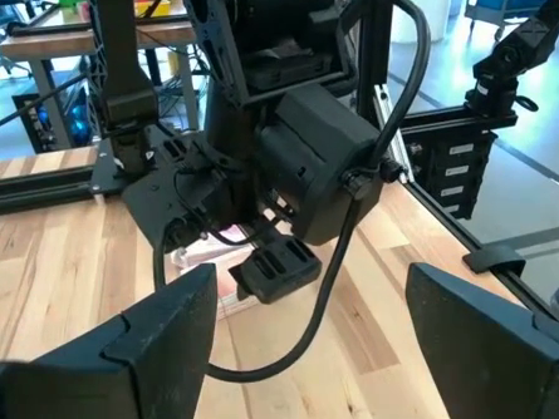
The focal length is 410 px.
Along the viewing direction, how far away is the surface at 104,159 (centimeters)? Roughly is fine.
63 centimeters
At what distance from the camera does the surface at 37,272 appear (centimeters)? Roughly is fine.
46 centimeters
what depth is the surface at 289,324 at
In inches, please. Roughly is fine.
15 inches
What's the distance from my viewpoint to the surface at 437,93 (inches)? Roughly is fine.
120 inches
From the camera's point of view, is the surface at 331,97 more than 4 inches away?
yes
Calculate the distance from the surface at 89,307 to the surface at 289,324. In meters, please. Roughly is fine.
0.20 meters
